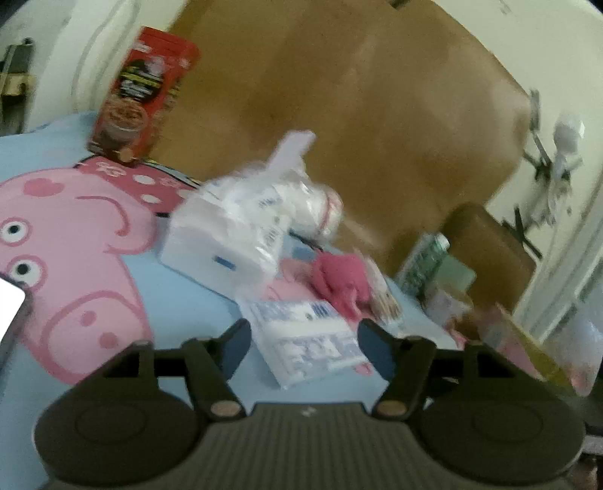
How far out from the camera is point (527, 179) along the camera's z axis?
0.50 meters

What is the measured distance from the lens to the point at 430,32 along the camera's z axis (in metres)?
0.36

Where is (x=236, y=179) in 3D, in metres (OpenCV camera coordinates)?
(-0.056, -0.061, 0.206)

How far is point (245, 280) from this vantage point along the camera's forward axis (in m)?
0.20

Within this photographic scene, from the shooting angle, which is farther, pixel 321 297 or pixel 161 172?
pixel 161 172

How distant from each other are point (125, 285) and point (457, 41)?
0.64 meters

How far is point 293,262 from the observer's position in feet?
1.09

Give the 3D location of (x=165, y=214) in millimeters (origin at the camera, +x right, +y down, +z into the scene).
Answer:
(-147, -46, 259)

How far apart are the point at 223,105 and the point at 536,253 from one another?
82.6cm

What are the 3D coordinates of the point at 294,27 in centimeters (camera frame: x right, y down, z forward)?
(-2.4, -40.1, 36.6)

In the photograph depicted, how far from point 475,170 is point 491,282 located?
0.27 metres

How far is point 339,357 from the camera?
198 millimetres

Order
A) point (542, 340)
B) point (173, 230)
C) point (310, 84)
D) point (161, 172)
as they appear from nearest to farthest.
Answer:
point (173, 230) < point (161, 172) < point (310, 84) < point (542, 340)

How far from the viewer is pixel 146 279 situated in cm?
17.2

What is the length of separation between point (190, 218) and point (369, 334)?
0.14 meters

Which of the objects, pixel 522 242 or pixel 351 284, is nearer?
pixel 351 284

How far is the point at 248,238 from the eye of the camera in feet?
0.64

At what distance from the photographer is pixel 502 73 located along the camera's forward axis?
386 mm

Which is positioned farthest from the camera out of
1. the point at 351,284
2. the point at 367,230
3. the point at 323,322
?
the point at 367,230

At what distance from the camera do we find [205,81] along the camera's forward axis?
40.1cm

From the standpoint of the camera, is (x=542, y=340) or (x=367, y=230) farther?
(x=542, y=340)

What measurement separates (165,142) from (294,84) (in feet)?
0.83

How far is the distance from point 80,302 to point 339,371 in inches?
7.35
